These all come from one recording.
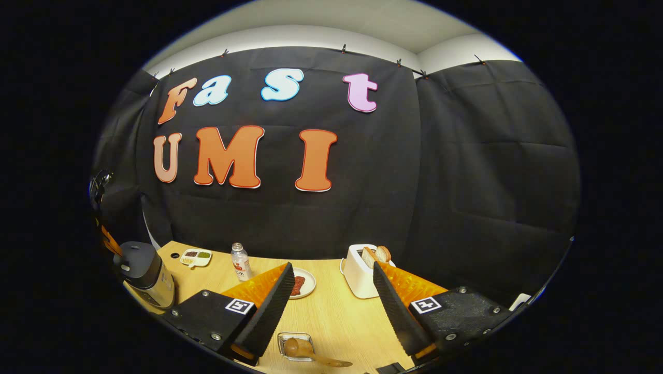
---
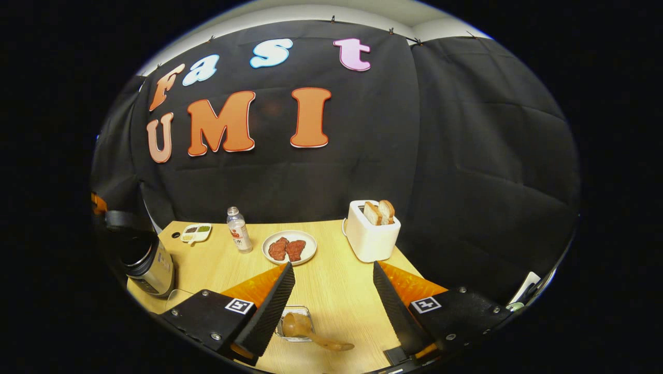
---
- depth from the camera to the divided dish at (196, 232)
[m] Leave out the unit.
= 0.571
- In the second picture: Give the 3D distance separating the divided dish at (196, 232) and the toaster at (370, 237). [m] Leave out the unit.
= 0.771
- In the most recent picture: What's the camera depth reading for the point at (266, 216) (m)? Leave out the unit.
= 0.773
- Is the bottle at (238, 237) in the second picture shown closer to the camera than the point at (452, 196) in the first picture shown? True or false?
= True.
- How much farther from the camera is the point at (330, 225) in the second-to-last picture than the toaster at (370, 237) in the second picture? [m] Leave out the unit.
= 0.332
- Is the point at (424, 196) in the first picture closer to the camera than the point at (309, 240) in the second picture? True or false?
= False.
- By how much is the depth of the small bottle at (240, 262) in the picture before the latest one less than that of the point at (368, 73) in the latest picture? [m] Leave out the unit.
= 0.140
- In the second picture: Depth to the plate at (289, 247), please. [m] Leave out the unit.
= 0.547
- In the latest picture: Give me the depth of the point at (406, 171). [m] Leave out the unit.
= 0.821
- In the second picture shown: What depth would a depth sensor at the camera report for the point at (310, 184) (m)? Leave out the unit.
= 0.753
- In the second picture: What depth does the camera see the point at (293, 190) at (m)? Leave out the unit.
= 0.748
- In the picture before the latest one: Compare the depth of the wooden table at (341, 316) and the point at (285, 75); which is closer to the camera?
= wooden table at (341, 316)
